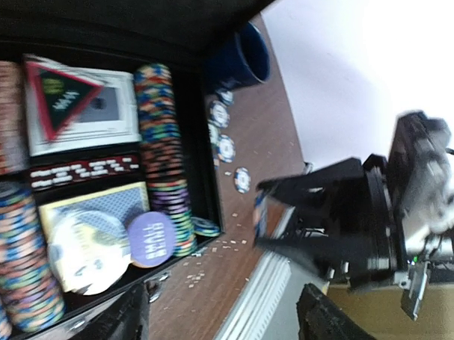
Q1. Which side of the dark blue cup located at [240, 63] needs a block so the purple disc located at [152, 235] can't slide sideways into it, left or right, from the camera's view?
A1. left

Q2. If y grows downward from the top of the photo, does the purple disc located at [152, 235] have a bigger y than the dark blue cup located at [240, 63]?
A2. yes

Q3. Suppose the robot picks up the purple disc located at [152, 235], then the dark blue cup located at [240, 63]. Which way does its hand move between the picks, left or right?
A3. right

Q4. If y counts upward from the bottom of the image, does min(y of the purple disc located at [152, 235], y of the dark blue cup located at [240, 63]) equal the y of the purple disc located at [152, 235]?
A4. yes

